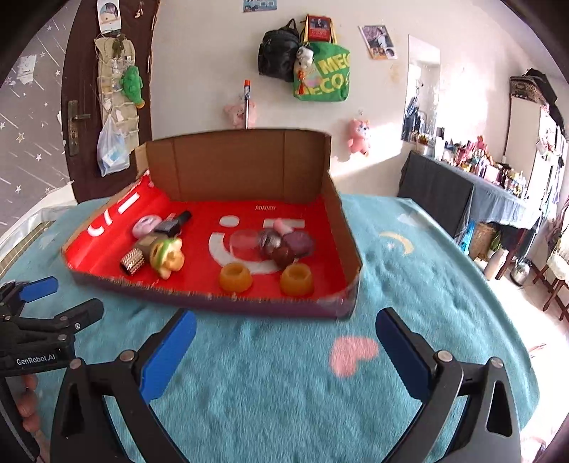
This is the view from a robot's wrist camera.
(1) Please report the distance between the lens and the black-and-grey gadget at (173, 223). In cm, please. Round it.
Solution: 30 centimeters
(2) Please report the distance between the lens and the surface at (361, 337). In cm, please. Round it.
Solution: 18 centimeters
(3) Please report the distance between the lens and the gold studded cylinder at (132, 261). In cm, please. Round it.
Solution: 23 centimeters
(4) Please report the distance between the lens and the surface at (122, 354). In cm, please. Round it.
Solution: 6 centimeters
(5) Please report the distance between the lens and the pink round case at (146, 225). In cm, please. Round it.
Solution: 29 centimeters
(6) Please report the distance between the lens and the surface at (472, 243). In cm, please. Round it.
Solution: 121 centimeters
